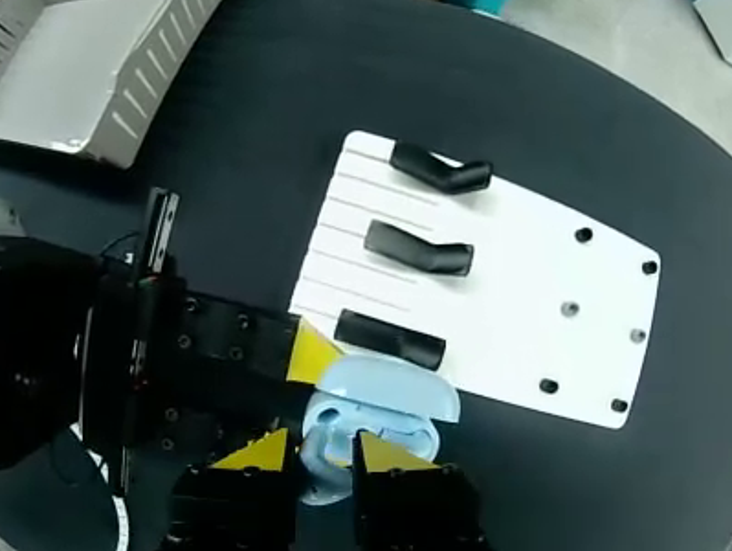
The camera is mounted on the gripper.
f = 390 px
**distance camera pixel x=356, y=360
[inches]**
4.8 inches.

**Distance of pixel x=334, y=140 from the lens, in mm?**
I'd say 286 millimeters.

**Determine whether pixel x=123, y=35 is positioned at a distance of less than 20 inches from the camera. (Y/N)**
Y

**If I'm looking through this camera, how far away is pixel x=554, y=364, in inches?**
That's 10.5 inches.

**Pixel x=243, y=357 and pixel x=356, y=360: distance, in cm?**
~4.1 centimeters

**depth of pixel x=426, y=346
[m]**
Pixel x=426, y=346 sits about 0.230 meters away.

